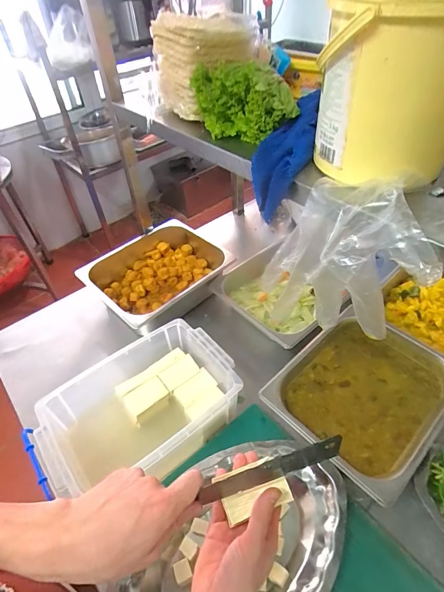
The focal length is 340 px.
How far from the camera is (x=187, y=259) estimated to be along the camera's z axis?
1054 millimetres

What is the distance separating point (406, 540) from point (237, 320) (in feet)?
1.830

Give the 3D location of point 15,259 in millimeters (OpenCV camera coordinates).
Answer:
(-1463, -262, 2435)

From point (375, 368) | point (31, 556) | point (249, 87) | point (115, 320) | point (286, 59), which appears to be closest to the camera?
point (31, 556)

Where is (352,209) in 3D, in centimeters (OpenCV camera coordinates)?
(15.6, -10.3, 40.9)

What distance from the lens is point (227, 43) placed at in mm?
589

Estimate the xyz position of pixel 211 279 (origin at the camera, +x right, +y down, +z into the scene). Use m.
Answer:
(-0.027, -0.043, 0.911)

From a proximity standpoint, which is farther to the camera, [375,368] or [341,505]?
[375,368]

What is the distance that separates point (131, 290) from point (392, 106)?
2.532ft

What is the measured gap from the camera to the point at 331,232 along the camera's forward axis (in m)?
0.426

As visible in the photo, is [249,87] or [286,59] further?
[286,59]

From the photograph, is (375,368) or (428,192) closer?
(428,192)

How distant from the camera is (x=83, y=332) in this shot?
0.919 m

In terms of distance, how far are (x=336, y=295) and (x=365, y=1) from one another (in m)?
0.301

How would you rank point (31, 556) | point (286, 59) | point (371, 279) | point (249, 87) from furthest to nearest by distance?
point (286, 59), point (249, 87), point (371, 279), point (31, 556)

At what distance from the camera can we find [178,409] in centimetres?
68.1

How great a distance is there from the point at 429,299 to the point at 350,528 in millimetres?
605

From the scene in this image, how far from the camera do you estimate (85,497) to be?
31.9 centimetres

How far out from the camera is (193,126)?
652 mm

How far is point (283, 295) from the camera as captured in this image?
481mm

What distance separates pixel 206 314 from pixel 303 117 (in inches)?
21.88

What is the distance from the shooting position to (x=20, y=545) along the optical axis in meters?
0.282

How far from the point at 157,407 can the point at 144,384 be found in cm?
5.4
